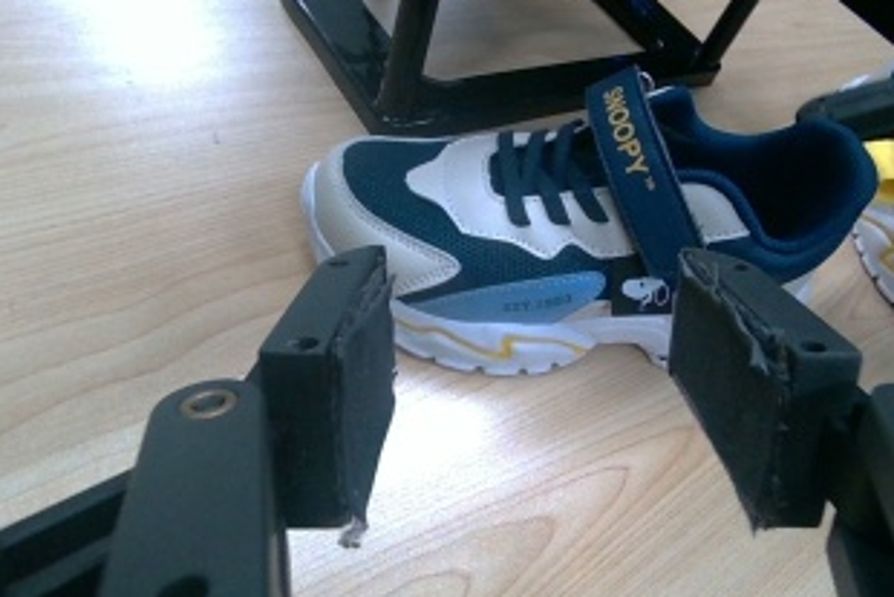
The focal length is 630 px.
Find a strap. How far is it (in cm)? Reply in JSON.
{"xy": [644, 183], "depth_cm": 20.7}
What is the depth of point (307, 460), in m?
0.081
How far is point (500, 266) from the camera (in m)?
0.213
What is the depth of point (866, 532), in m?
0.073
